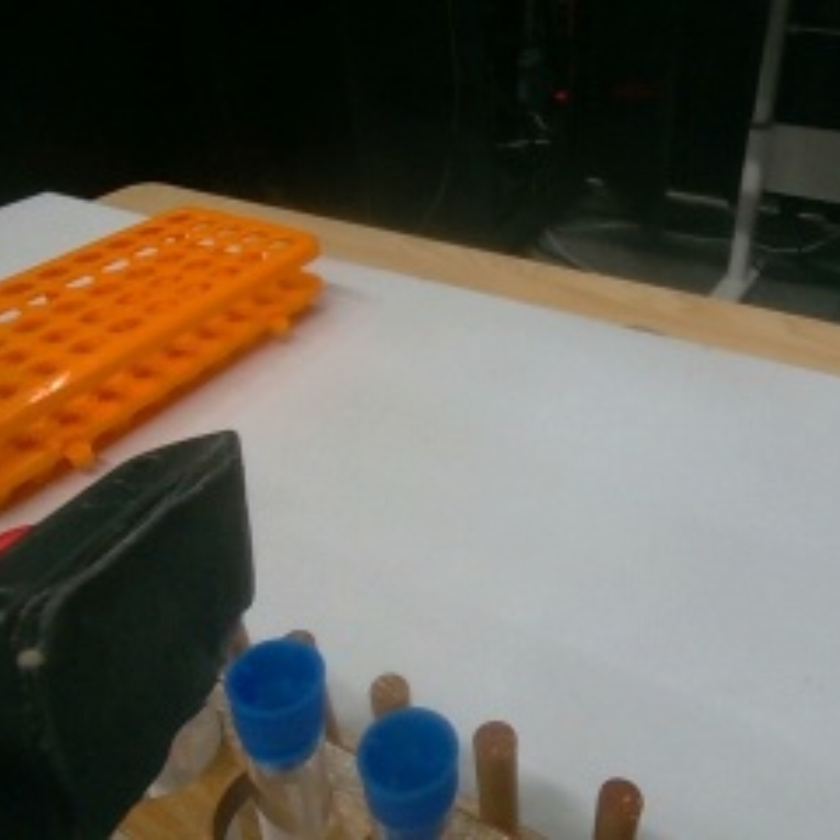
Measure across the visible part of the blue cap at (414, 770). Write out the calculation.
Real size ≈ 1.6 cm
Edge pixels: (362, 770), (456, 770)
Size in pixels = 456 - 362 = 94 px
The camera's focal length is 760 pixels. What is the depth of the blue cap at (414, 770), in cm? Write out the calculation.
Depth = focal length × real size / size in pixels = 760 × 1.6 / 94 = 12.9 cm
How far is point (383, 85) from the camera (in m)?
1.561
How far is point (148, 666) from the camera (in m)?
0.068
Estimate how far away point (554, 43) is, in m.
2.035
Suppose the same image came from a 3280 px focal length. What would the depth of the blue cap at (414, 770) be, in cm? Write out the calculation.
Depth = focal length × real size / size in pixels = 3280 × 1.6 / 94 = 55.8 cm
